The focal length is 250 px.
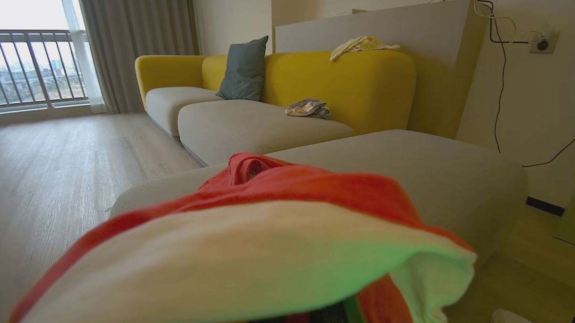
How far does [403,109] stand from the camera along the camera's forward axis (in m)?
1.163

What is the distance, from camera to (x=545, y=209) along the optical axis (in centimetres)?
103.6

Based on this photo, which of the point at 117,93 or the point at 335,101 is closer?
the point at 335,101

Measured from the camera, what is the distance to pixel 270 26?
2.013m

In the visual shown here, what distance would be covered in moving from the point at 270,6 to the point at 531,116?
1.841 metres

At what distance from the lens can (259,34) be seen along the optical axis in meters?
2.180

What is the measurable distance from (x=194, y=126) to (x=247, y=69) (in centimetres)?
58.6

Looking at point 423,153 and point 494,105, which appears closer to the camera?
point 423,153

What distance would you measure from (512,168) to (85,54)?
12.458 ft

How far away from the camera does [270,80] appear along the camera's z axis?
1.618 m

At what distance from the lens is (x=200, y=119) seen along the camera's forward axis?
50.37 inches

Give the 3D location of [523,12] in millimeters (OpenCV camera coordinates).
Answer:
(993, -631, 965)

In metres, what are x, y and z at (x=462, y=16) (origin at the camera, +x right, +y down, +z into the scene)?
(0.700, -0.583, 0.950)

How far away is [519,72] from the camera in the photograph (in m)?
1.014

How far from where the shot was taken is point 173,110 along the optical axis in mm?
1714

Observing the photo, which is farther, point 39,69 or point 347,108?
point 39,69

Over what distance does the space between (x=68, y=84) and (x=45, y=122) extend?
499 mm
